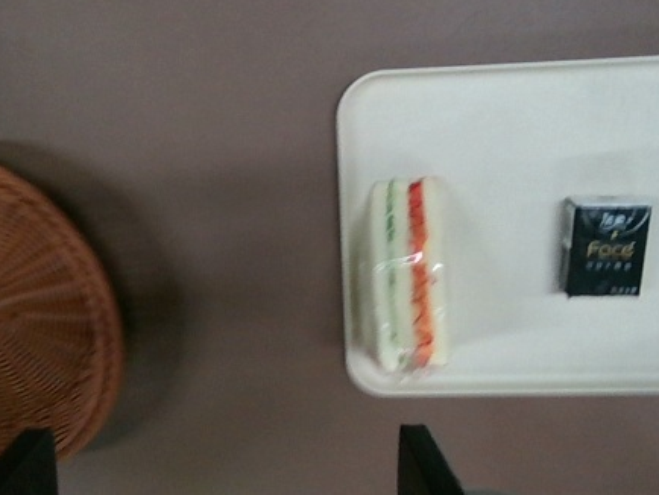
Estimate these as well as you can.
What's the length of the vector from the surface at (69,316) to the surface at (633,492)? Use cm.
51.4 centimeters.
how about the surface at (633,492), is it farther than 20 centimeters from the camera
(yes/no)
Yes.
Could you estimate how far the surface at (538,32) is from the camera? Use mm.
415 millimeters.
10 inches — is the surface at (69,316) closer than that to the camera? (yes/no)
No.
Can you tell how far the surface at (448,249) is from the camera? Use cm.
46.7 centimeters.
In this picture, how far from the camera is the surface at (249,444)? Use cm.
53.5 centimeters.
